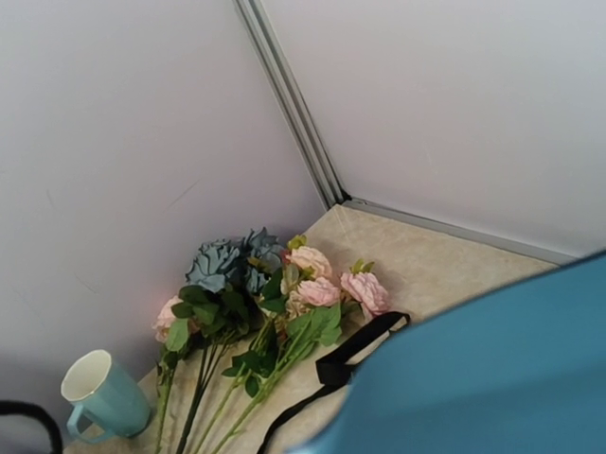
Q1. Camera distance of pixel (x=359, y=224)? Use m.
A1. 0.804 m.

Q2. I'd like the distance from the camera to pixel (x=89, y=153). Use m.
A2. 0.633 m.

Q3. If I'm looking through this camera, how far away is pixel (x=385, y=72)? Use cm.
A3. 63.1 cm.

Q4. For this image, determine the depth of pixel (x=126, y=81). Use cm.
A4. 64.3 cm.

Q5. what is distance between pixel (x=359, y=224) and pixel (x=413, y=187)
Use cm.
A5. 11.1 cm.

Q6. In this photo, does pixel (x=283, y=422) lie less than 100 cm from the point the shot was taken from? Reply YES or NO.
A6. YES.

